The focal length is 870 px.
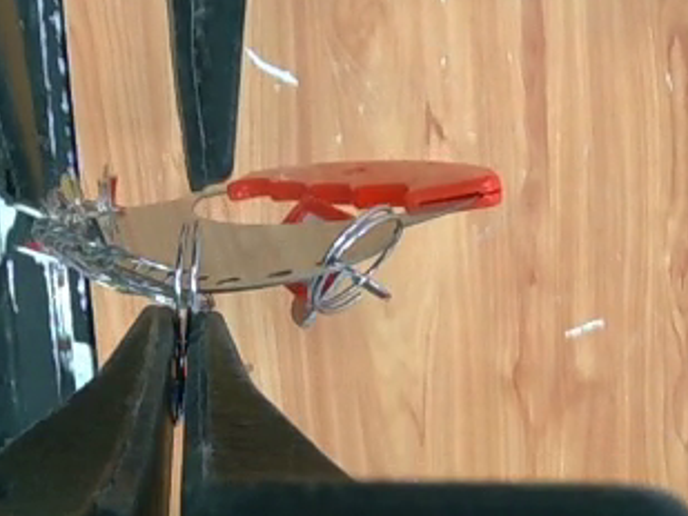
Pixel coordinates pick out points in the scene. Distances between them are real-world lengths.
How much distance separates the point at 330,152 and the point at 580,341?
0.197 meters

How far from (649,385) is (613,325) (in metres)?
0.048

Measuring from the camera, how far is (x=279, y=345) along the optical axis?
503 millimetres

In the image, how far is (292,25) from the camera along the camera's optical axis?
1.560 feet

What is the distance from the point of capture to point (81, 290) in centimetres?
46.6

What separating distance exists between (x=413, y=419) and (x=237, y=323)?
124 mm

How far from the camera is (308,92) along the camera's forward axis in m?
0.484

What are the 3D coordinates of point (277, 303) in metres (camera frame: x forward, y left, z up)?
(0.499, 0.039, -0.026)

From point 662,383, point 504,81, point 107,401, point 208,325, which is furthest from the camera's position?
point 662,383

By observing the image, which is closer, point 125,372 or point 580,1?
point 125,372

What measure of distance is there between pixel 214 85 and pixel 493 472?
483 mm

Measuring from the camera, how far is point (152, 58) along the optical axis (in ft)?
1.498

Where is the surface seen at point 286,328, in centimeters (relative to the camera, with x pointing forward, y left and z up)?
(50.3, 3.4, -4.0)

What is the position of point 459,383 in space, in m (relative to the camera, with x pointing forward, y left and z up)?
(0.538, -0.067, -0.075)

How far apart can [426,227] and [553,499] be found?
1.587 ft

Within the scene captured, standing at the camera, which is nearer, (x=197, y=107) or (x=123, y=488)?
(x=123, y=488)

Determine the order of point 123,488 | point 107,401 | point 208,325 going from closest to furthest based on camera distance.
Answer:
point 123,488
point 107,401
point 208,325

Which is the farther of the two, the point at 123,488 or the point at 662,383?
the point at 662,383

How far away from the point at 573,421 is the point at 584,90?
203mm

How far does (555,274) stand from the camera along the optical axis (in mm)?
544

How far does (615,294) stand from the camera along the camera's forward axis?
1.829ft

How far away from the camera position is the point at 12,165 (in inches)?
4.31

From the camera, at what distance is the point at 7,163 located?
10.9 cm
